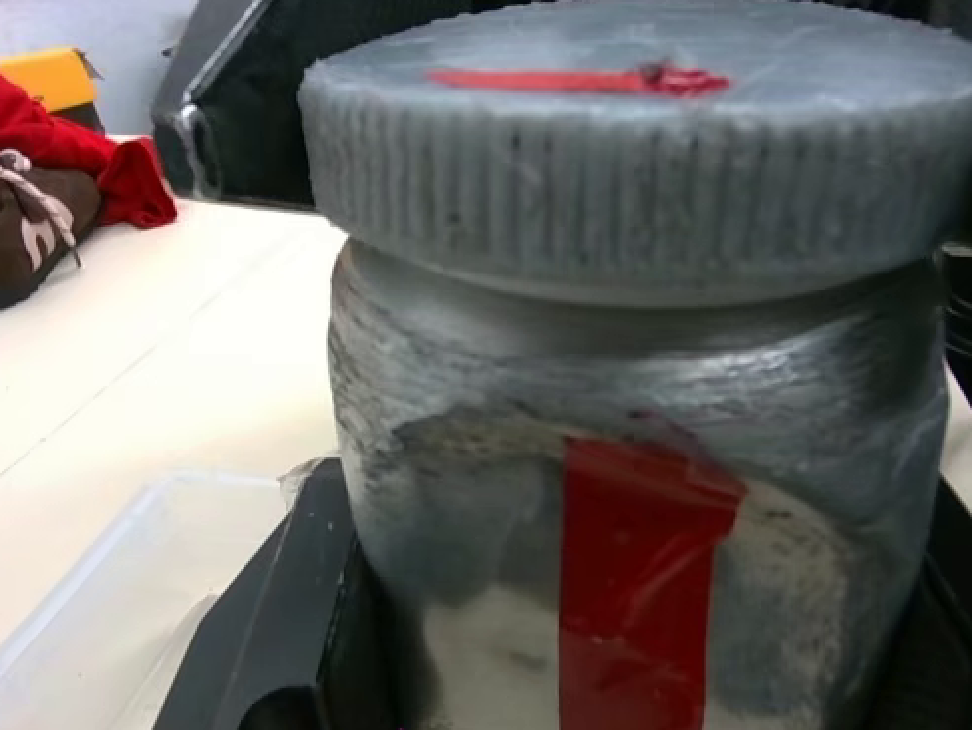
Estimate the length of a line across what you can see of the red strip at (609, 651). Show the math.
Physical size ≈ 1.1 cm
Edge pixels: (558, 650), (703, 655)
Size in pixels = √((703 - 558)² + (655 - 650)²) = 145 px
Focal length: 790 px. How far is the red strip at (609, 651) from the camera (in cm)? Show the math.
Distance from the camera = focal length · physical size / size in pixels = 790 · 1.1 / 145 = 6.0 cm
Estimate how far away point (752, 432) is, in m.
0.053
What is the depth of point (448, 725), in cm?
7.1
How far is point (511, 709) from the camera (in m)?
0.066
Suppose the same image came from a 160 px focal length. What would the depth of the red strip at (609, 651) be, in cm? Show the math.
Distance from the camera = focal length · physical size / size in pixels = 160 · 1.1 / 145 = 1.2 cm
